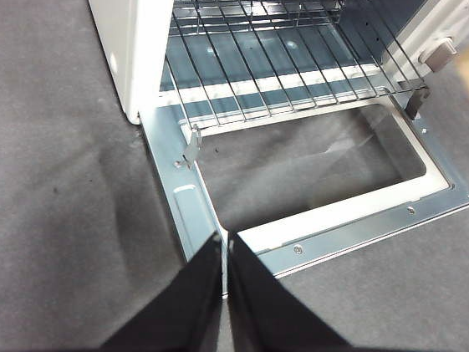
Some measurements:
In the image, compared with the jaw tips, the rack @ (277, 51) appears higher.
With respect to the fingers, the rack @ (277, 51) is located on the right.
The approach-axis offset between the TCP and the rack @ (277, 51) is 35.3 centimeters.
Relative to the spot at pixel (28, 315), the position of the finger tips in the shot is higher.
